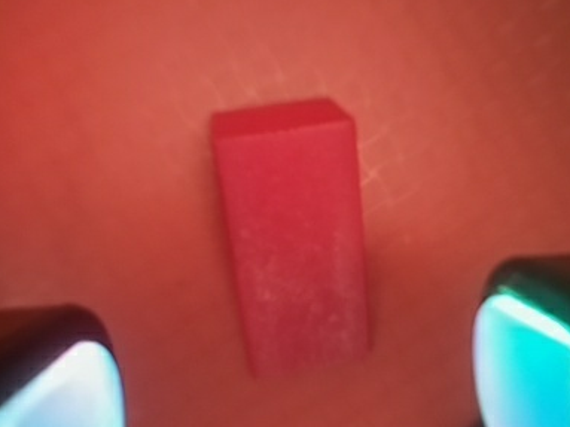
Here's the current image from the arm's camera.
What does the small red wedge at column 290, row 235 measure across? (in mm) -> 30 millimeters
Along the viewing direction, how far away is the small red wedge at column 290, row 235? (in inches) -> 4.3 inches
